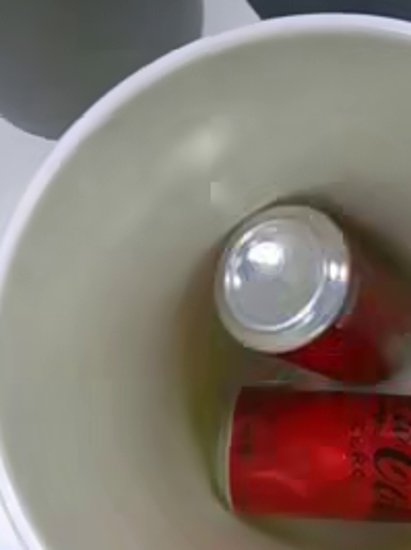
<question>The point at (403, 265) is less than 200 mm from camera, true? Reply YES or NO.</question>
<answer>NO.</answer>
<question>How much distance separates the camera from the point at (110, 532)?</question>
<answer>26.6 cm.</answer>
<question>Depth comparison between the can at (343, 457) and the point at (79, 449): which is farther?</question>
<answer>The can at (343, 457).</answer>
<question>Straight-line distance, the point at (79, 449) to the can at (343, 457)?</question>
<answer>12.0 cm.</answer>
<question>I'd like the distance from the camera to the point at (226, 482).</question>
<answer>36.9 cm.</answer>
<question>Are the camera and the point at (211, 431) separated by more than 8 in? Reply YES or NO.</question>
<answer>YES.</answer>
